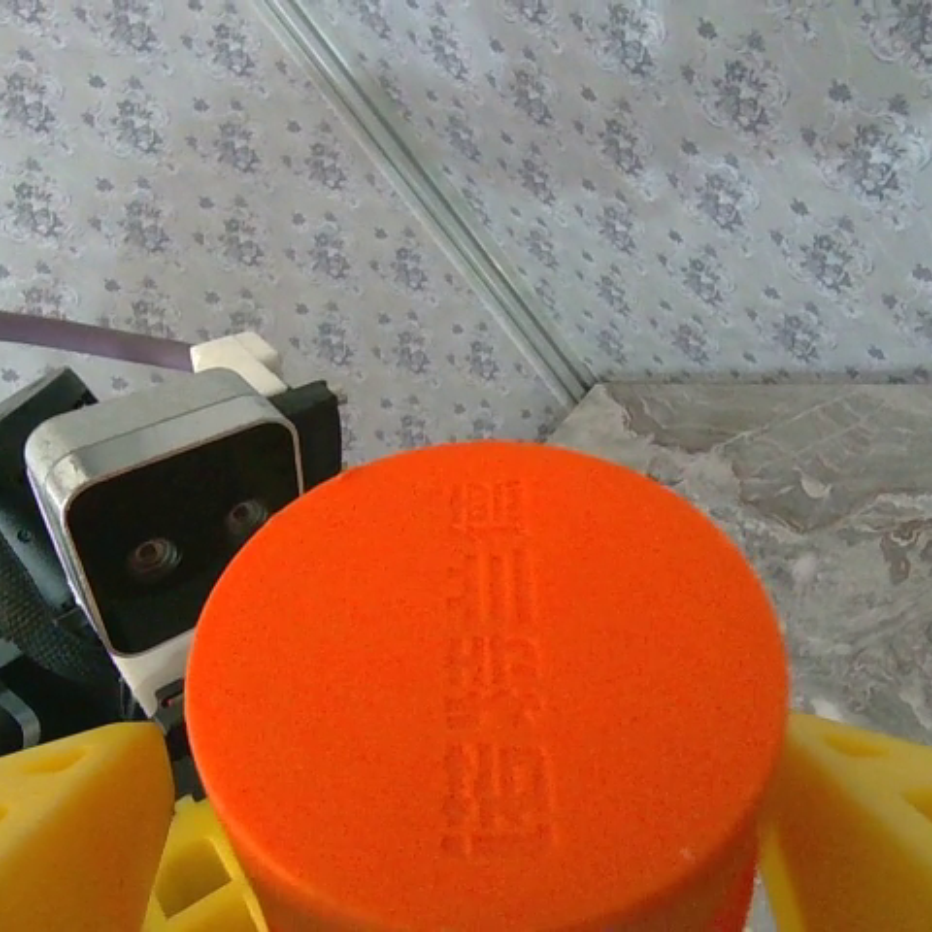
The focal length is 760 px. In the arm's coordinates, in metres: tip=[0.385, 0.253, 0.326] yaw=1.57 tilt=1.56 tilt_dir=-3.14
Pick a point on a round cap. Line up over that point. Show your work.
Round cap: at (488, 680)
Going straight down, the gripper lands at: (453, 753)
Gap right in the image ≈ 0.018 m
Gap up in the image ≈ -0.017 m (as if seen from straight overhead; perspective puts the point's pixel above the landing spot)
Image right, in the arm's axes = (cos(yaw), sin(yaw)) = (cos(1.57), sin(1.57)) = (0.001, 1.000)
Image up, in the arm's axes = (-sin(yaw), cos(yaw)) = (-1.000, 0.001)
Move = gap right * image right + gap up * image up = 0.018 * (0.001, 1.000) + (-0.017) * (-1.000, 0.001) = (0.017, 0.018) m
Target = tip + move = (0.385, 0.253) + (0.017, 0.018) = (0.402, 0.271) m
Distance to move = sqrt(0.017^2 + 0.018^2) = 0.025 m
Lined up before moving (within 0.02 m)? 0.025 >= 0.02, so no
